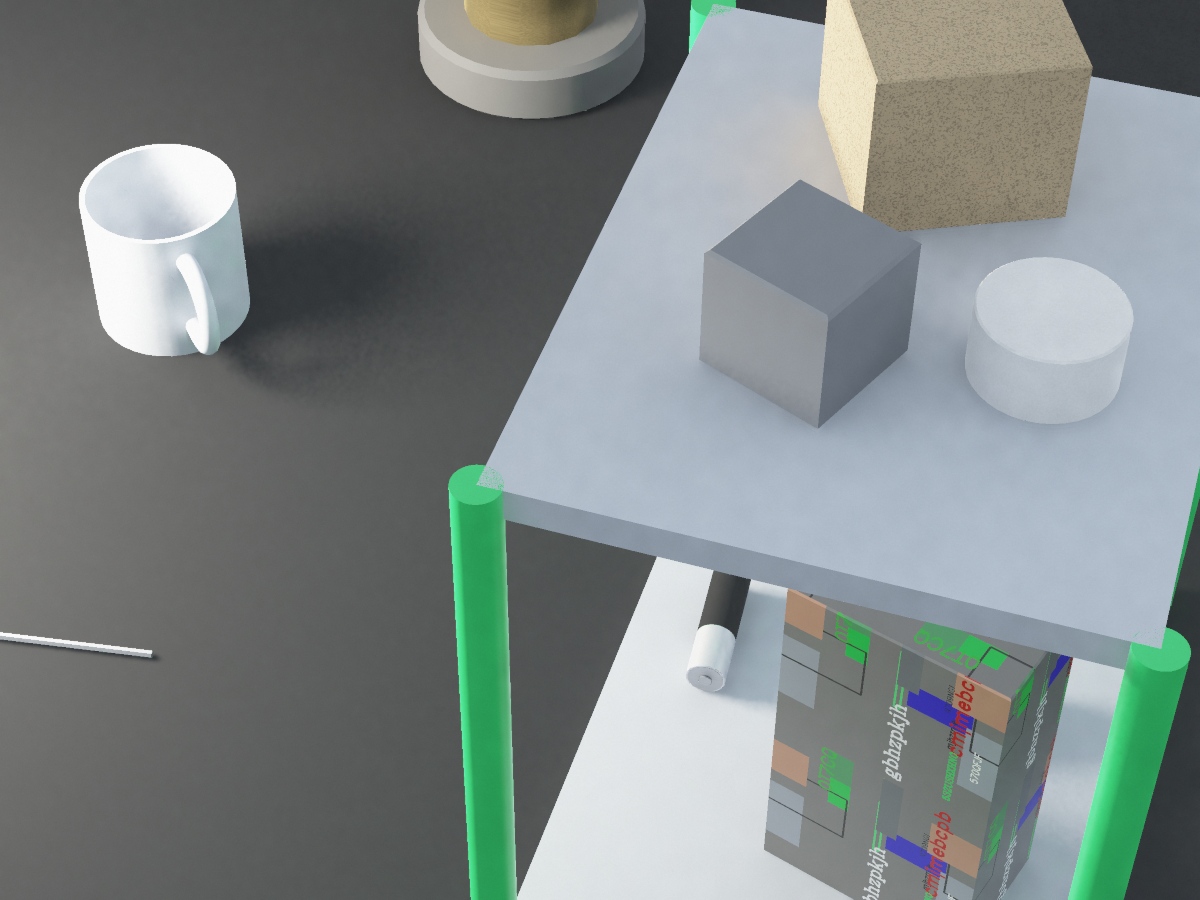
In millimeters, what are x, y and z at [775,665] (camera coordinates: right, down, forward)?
(81, 99, 1141)

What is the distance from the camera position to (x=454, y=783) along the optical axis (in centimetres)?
111.0

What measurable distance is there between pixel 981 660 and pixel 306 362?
0.496 meters

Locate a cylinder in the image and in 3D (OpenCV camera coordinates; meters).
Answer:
[1048, 340], at (0.152, -0.037, 0.841)

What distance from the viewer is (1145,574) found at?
2.648 feet

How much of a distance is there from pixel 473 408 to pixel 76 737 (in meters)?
0.275

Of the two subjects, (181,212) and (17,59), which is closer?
(181,212)

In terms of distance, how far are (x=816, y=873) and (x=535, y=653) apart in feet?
0.603

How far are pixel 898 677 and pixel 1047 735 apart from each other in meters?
0.087

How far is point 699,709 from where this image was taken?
1123 mm

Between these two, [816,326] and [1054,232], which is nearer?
[816,326]

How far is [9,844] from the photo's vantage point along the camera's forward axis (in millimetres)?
1086

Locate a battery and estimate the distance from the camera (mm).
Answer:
(717, 631), 1131 mm

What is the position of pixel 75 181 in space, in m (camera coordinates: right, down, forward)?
(-0.296, -0.152, 1.403)

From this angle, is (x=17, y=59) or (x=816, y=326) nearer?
(x=816, y=326)

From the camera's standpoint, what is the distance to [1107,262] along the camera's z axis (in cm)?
91.5

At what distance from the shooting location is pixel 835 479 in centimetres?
83.6

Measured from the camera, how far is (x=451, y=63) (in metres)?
1.433

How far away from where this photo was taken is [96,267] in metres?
1.280
